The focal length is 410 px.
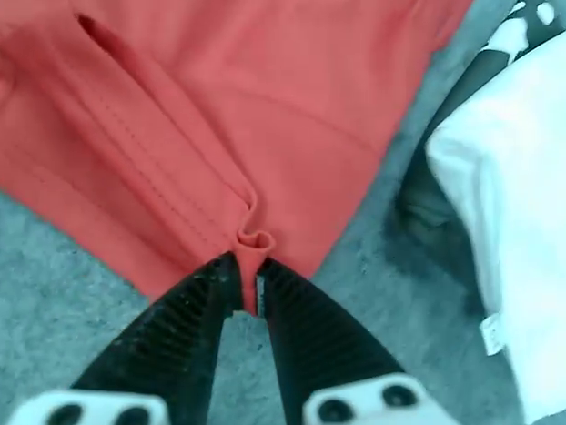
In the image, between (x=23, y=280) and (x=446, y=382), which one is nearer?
(x=23, y=280)

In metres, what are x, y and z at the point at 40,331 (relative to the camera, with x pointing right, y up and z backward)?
(-0.094, -0.046, -0.159)

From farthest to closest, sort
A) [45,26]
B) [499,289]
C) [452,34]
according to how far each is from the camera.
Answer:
1. [452,34]
2. [499,289]
3. [45,26]

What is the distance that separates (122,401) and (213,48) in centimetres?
13.6

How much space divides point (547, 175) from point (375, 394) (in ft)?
0.499

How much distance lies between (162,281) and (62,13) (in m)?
0.103

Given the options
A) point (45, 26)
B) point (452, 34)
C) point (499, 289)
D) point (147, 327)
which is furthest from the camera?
point (452, 34)

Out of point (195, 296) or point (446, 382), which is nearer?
point (195, 296)

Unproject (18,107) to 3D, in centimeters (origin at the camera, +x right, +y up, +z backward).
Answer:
(-9.4, 3.7, -14.5)

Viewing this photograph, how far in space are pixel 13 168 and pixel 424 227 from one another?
0.546 ft

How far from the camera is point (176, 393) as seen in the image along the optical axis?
8.0 centimetres

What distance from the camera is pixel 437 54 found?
214mm

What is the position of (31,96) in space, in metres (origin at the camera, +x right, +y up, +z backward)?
(-0.090, 0.041, -0.146)

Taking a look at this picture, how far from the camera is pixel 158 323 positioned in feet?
0.324

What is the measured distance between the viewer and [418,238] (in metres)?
0.192

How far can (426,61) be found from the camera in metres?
0.197

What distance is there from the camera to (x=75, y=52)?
14.4cm

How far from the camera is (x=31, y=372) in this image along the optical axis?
0.523ft

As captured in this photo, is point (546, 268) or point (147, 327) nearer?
point (147, 327)

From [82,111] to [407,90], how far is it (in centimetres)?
13.8

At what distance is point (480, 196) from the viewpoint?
0.552 feet

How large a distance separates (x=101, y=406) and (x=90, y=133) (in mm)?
107

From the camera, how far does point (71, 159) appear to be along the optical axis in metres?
0.152
